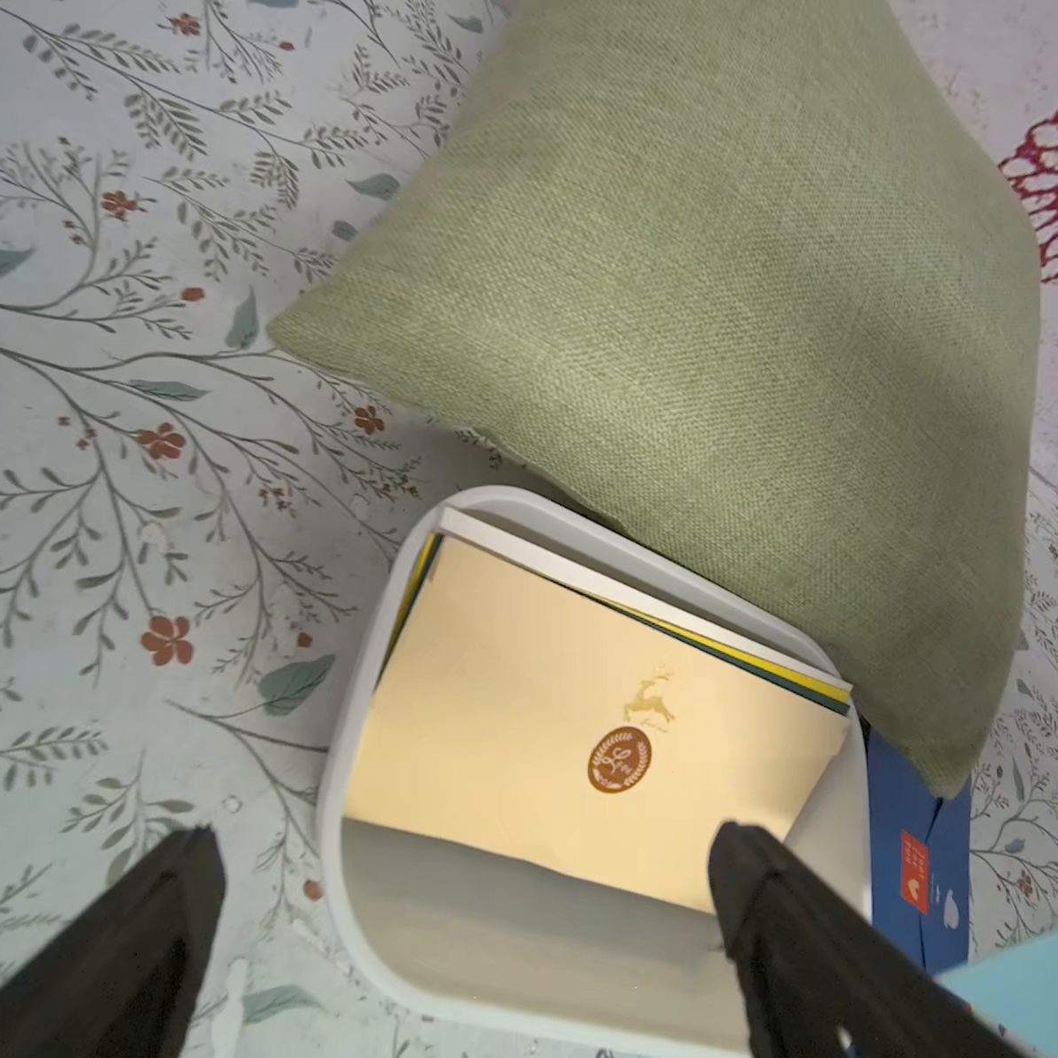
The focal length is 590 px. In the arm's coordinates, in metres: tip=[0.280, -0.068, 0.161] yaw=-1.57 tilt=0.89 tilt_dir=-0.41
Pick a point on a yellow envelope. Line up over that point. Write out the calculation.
Yellow envelope: at (567, 743)
Where the gripper would land: (303, 789)
Error right in the picture ≈ 0.081 m
Error up in the picture ≈ 0.015 m
Picture right, in the arm's axes = (cos(yaw), sin(yaw)) = (cos(-1.57), sin(-1.57)) = (0.001, -1.000)
Picture up, in the arm's axes = (-sin(yaw), cos(yaw)) = (1.000, 0.001)
Move = error right × picture right + error up × picture up = 0.081 × (0.001, -1.000) + 0.015 × (1.000, 0.001) = (0.015, -0.081) m
Goal = tip + move = (0.280, -0.068) + (0.015, -0.081) = (0.295, -0.149) m
Distance to move = √(0.015² + (-0.081)²) = 0.082 m
Already lined up (within 0.02 m)? 0.082 ≥ 0.02, so no
